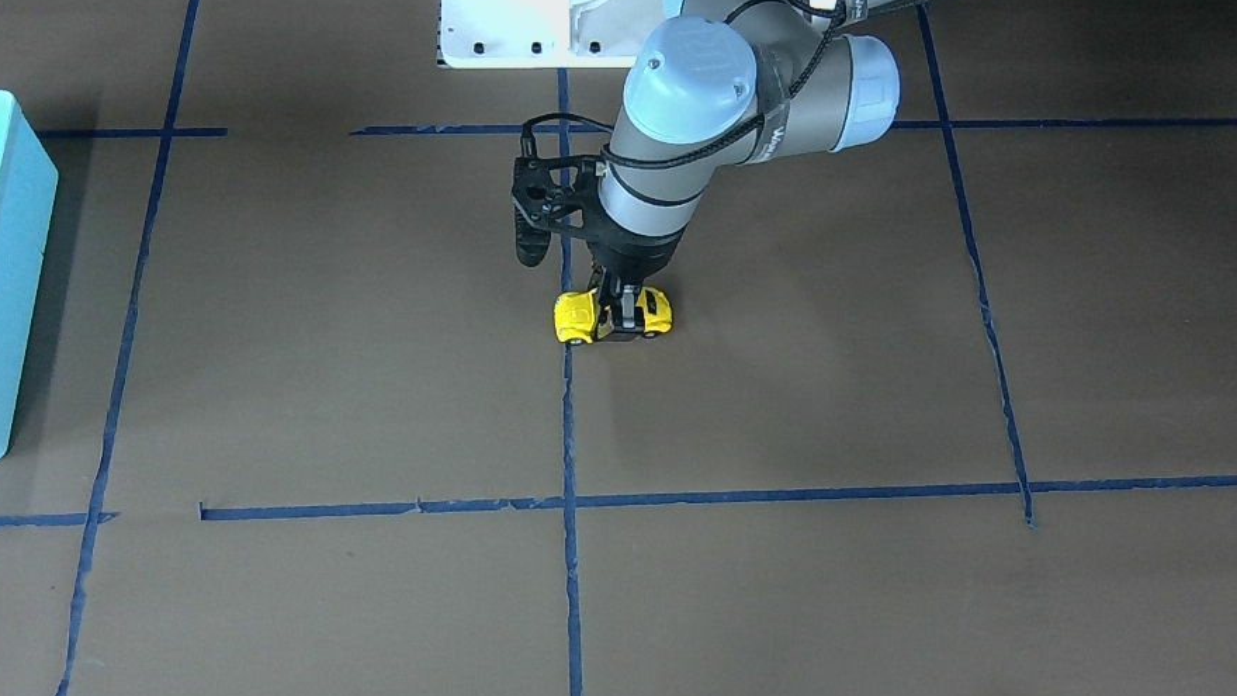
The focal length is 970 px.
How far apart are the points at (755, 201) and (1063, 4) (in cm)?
45.4
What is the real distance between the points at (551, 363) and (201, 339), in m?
0.318
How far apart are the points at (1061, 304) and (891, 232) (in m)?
0.175
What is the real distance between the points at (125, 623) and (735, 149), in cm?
60.6
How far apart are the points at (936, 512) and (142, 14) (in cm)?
94.9
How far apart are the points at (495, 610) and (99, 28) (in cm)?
75.2
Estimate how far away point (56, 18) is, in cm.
102.1
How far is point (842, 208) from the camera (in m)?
0.969
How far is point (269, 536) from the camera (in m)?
0.811
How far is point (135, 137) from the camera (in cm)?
96.6
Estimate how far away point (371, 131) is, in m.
0.979
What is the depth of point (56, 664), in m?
0.759
